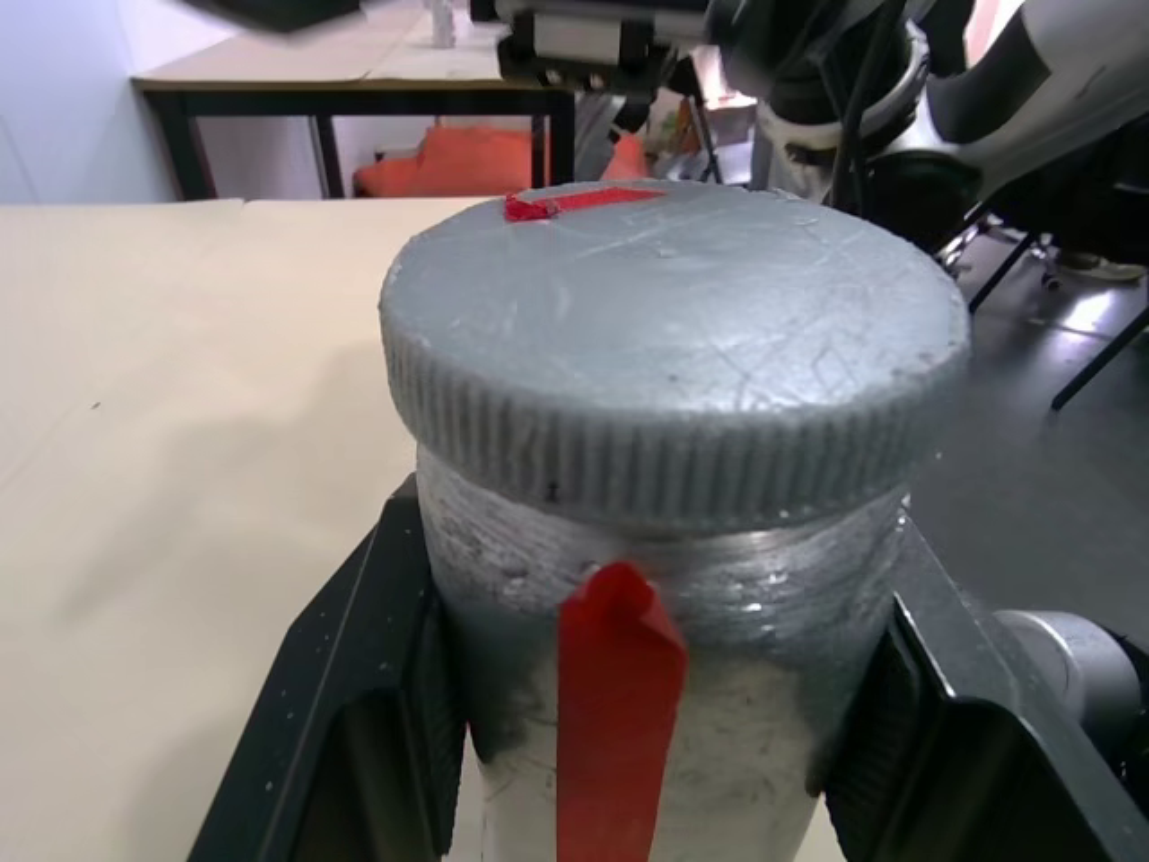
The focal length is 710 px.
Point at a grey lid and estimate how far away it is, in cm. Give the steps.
Pixel: (792, 340)
Edge pixels: (385, 343), (962, 368)
Apparent span = sqrt((962 - 385)^2 + (368 - 343)^2) = 578 px
Actual span ≈ 4.6 cm
Depth = focal length * actual span / apparent span = 710 * 4.6 / 578 = 5.7 cm
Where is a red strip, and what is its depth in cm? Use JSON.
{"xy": [604, 830], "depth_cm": 6.7}
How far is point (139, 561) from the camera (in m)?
0.294
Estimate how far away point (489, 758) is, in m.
0.074
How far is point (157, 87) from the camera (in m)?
1.053
